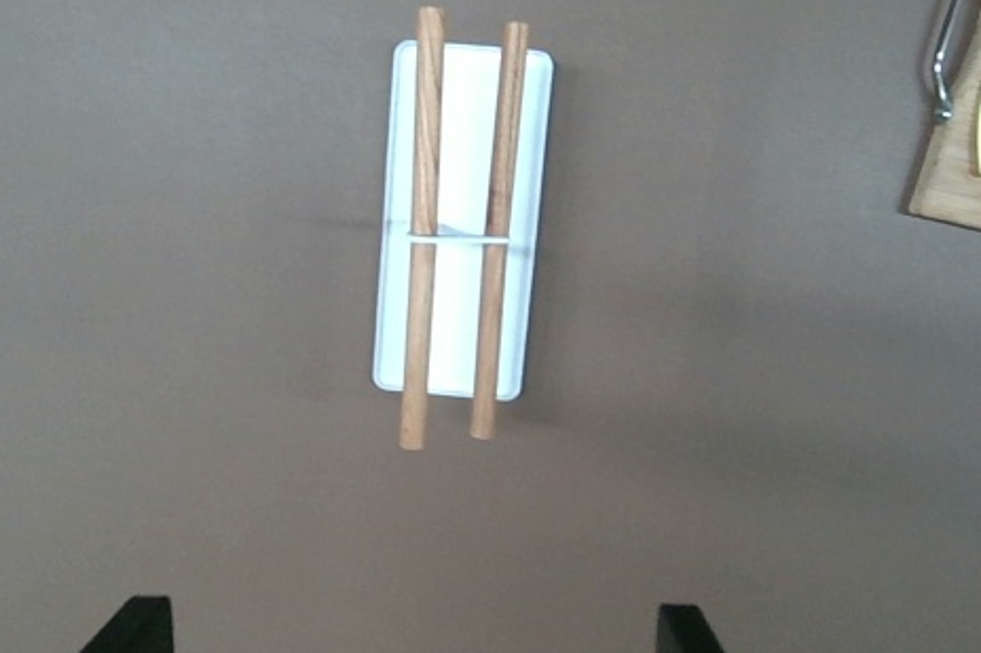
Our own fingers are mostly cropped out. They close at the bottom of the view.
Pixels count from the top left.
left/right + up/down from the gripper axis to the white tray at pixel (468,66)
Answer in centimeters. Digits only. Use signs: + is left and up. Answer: (-1.0, 21.0)
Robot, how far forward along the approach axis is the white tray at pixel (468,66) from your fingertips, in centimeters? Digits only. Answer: 39.7
